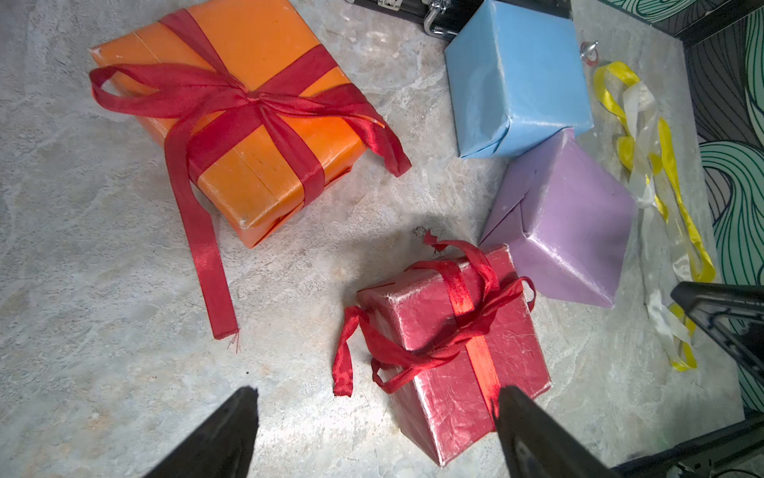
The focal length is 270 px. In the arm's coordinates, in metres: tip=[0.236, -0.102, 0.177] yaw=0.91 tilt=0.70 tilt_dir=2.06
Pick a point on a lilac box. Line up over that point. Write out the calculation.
Lilac box: pixel (563, 211)
Going straight down, the gripper lands at: (317, 329)
Error right in the picture: about 0.235 m
Error up in the picture: about 0.108 m
Picture right, in the arm's axes = (cos(yaw), sin(yaw)) = (cos(0.91), sin(0.91)) = (0.614, 0.790)
Picture up, in the arm's axes = (-sin(yaw), cos(yaw)) = (-0.790, 0.614)
Move = error right * picture right + error up * picture up = 0.235 * (0.614, 0.790) + 0.108 * (-0.790, 0.614) = (0.059, 0.252) m
Target = tip + move = (0.236, -0.102) + (0.059, 0.252) = (0.295, 0.150) m
Length of the move = sqrt(0.059^2 + 0.252^2) = 0.259 m
Lined up to begin with (within 0.02 m)? 0.259 >= 0.02, so no
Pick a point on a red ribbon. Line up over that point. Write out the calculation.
Red ribbon: pixel (197, 92)
Going straight down, the gripper lands at: (317, 329)
Error right in the picture: about -0.090 m
Error up in the picture: about 0.149 m
Picture right, in the arm's axes = (cos(yaw), sin(yaw)) = (cos(0.91), sin(0.91)) = (0.614, 0.790)
Picture up, in the arm's axes = (-sin(yaw), cos(yaw)) = (-0.790, 0.614)
Move = error right * picture right + error up * picture up = -0.090 * (0.614, 0.790) + 0.149 * (-0.790, 0.614) = (-0.173, 0.020) m
Target = tip + move = (0.236, -0.102) + (-0.173, 0.020) = (0.063, -0.082) m
Length of the move = sqrt((-0.173)^2 + 0.020^2) = 0.174 m
Lined up to begin with (within 0.02 m)? 0.174 >= 0.02, so no
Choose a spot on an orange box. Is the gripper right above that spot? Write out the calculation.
Orange box: pixel (258, 34)
Going straight down, the gripper lands at: (317, 329)
Error right in the picture: about -0.058 m
Error up in the picture: about 0.206 m
Picture right, in the arm's axes = (cos(yaw), sin(yaw)) = (cos(0.91), sin(0.91)) = (0.614, 0.790)
Picture up, in the arm's axes = (-sin(yaw), cos(yaw)) = (-0.790, 0.614)
Move = error right * picture right + error up * picture up = -0.058 * (0.614, 0.790) + 0.206 * (-0.790, 0.614) = (-0.198, 0.081) m
Target = tip + move = (0.236, -0.102) + (-0.198, 0.081) = (0.038, -0.021) m
Length of the move = sqrt((-0.198)^2 + 0.081^2) = 0.214 m
Lined up (within 0.02 m)? 0.214 >= 0.02, so no
